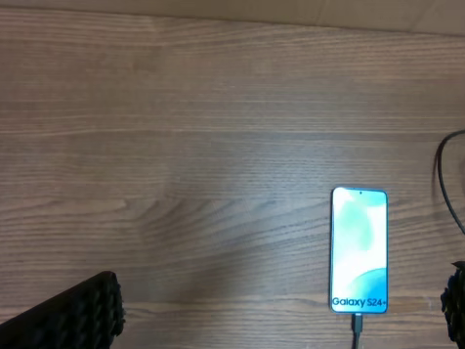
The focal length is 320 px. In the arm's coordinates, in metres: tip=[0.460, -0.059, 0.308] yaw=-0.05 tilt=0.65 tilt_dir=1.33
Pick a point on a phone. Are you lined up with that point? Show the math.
Phone: at (359, 248)
Going straight down, the gripper lands at: (236, 247)
Gap right in the image ≈ 0.156 m
Gap up in the image ≈ -0.001 m
Image right, in the arm's axes = (cos(yaw), sin(yaw)) = (cos(-0.05), sin(-0.05)) = (0.999, -0.050)
Image up, in the arm's axes = (-sin(yaw), cos(yaw)) = (0.050, 0.999)
Move = gap right × image right + gap up × image up = 0.156 × (0.999, -0.050) + (-0.001) × (0.050, 0.999) = (0.156, -0.009) m
Target = tip + move = (0.460, -0.059) + (0.156, -0.009) = (0.616, -0.068) m
Distance to move = √(0.156² + (-0.009)²) = 0.156 m
Lined up (within 0.02 m)? 0.156 ≥ 0.02, so no
